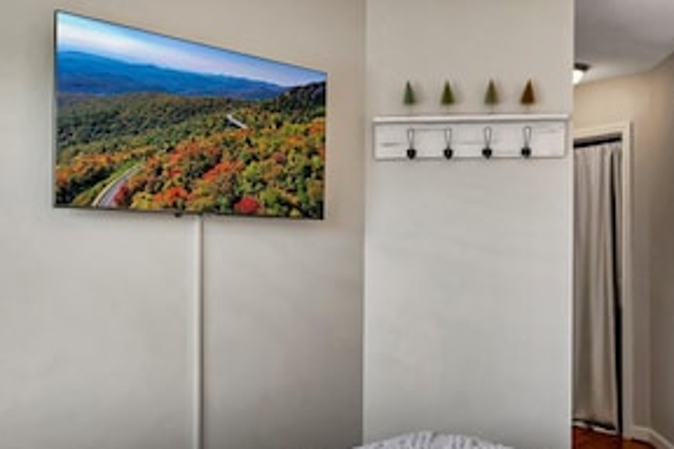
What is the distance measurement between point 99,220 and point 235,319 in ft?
1.98

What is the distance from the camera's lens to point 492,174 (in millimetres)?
2925

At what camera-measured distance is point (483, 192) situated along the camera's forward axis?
2928 mm

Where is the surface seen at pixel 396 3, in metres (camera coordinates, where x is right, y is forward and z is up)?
(0.25, 3.04, 0.93)

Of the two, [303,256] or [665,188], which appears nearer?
[303,256]

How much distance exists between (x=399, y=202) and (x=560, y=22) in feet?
3.21

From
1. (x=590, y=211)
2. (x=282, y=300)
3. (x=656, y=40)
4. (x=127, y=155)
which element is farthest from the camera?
(x=590, y=211)

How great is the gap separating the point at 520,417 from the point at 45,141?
6.70 ft

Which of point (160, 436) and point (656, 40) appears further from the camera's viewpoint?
point (656, 40)

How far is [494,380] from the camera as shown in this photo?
9.50ft

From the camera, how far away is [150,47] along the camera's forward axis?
2.34 m

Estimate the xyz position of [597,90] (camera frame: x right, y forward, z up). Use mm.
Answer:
(1781, 4870, 911)

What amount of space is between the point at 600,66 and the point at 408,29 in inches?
79.2

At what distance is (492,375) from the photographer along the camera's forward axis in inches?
114

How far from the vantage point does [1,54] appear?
82.1 inches

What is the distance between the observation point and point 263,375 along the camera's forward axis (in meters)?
2.65

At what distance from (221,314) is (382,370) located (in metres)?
0.80

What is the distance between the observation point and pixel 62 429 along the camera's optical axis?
2.14 metres

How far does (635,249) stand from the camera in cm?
459

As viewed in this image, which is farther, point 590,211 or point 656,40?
point 590,211

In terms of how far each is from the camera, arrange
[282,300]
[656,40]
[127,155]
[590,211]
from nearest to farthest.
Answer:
1. [127,155]
2. [282,300]
3. [656,40]
4. [590,211]

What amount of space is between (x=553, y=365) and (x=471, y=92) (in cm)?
117

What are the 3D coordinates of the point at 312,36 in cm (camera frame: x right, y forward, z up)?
(-10, 287, 74)
